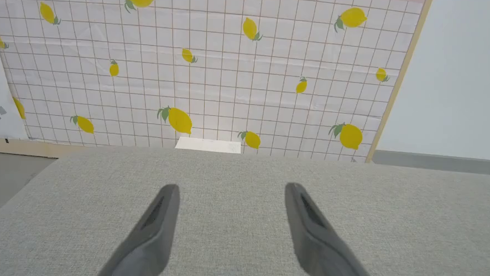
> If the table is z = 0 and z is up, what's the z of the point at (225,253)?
about 0.0 inches
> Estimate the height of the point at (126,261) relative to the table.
about 5.5 inches
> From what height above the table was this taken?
about 7.9 inches
